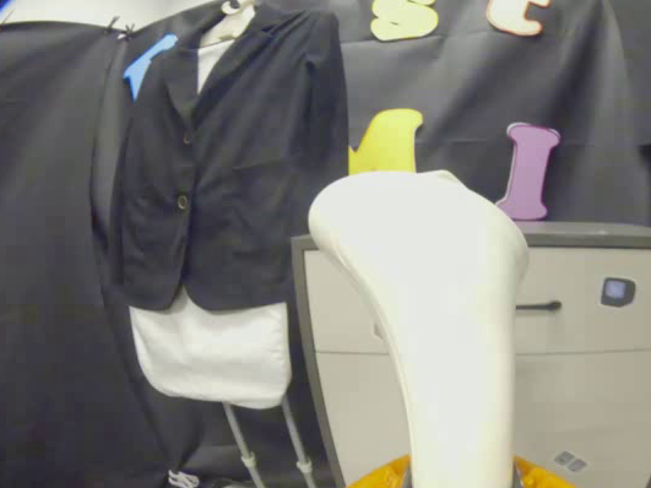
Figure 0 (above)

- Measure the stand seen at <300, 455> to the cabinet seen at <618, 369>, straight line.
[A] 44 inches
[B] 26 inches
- B
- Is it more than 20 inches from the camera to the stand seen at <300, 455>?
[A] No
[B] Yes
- B
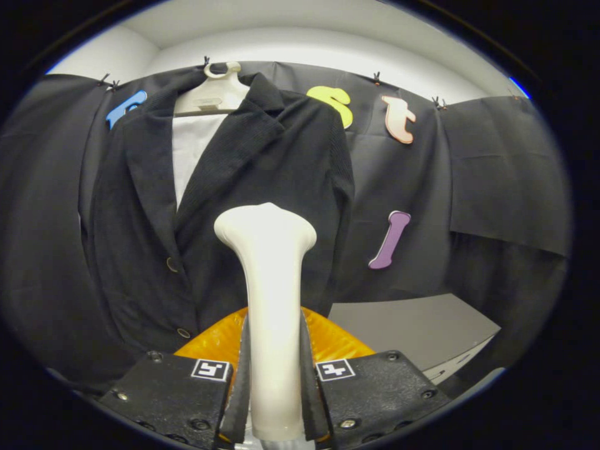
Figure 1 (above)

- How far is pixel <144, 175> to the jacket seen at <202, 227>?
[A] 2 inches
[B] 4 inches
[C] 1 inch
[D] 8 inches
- B
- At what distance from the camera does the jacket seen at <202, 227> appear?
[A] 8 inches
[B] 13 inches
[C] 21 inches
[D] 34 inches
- A
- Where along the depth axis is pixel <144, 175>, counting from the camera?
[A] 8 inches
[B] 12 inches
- A
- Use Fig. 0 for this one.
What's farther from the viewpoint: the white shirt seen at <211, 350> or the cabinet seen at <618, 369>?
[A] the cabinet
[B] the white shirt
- B
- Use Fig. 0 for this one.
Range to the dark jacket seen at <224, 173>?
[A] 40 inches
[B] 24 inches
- B
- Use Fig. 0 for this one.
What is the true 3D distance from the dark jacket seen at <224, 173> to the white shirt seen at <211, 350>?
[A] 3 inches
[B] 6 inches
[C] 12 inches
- C
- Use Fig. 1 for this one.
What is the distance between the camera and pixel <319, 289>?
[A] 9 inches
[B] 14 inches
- A
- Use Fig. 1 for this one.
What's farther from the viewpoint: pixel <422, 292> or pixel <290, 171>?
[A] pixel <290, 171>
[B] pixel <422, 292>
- B
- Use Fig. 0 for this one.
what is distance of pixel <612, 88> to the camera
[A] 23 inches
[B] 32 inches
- B
